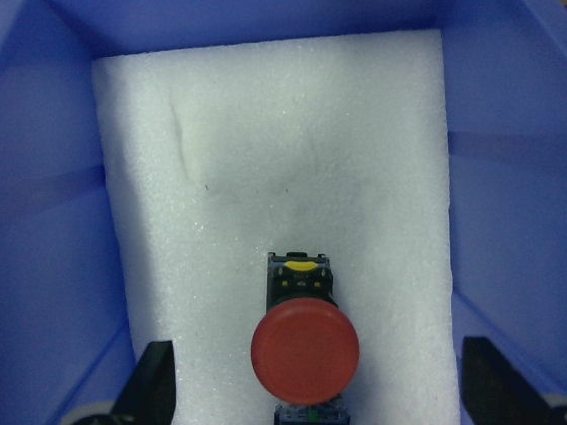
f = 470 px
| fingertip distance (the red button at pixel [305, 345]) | 0.3 inches. |
